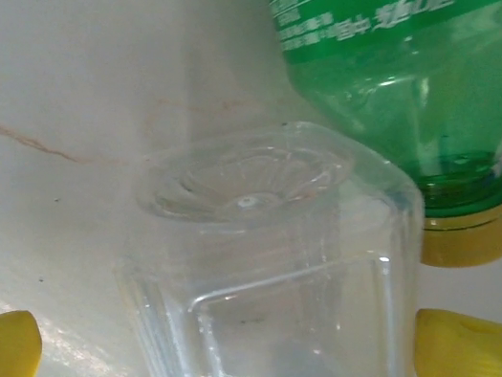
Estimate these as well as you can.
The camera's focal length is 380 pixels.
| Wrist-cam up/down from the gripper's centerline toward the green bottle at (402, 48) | up |
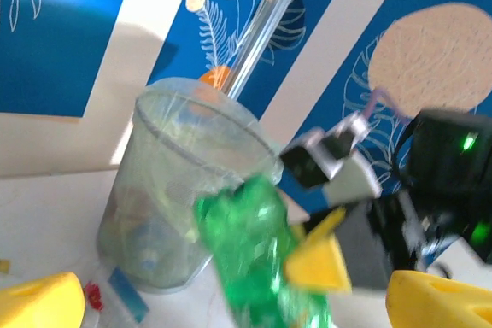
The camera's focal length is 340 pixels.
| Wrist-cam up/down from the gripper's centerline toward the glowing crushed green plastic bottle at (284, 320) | down |
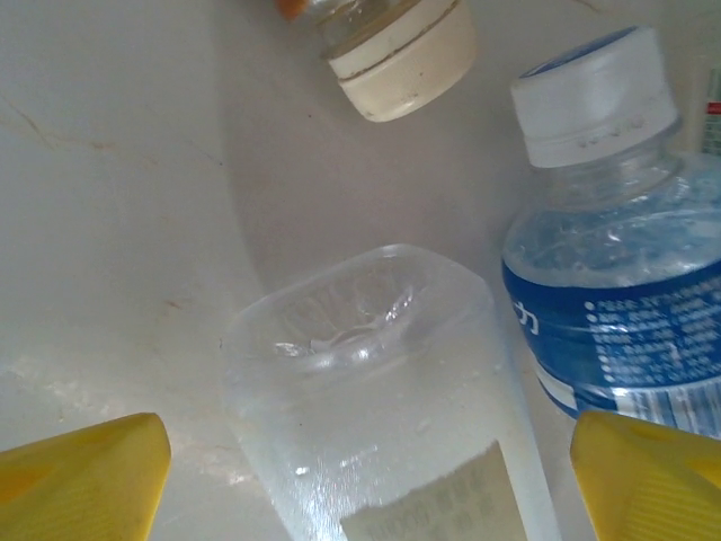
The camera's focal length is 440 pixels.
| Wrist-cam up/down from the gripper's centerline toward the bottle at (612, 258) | up |
